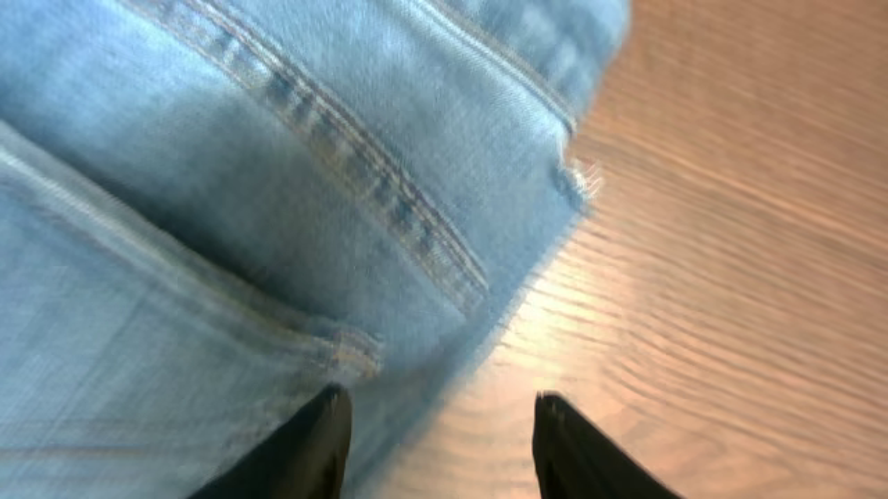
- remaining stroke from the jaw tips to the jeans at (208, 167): 2.4 cm
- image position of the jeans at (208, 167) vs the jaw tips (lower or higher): Higher
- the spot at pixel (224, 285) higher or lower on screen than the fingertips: Higher
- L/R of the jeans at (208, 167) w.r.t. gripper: Left
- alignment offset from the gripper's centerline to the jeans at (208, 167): 5.0 cm to the left, then 4.6 cm up
